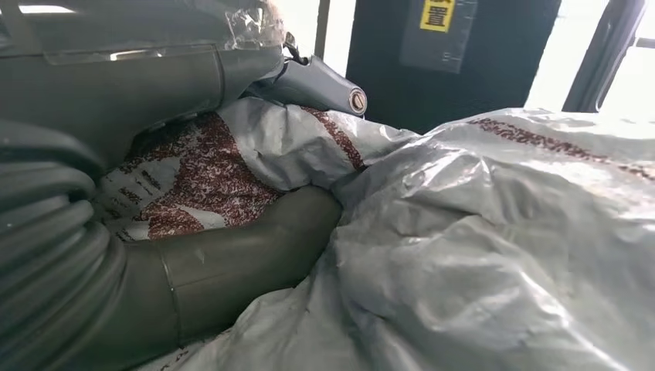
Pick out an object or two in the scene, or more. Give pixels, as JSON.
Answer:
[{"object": "parcel", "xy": [480, 255]}]

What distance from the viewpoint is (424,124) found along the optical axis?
29.4 centimetres
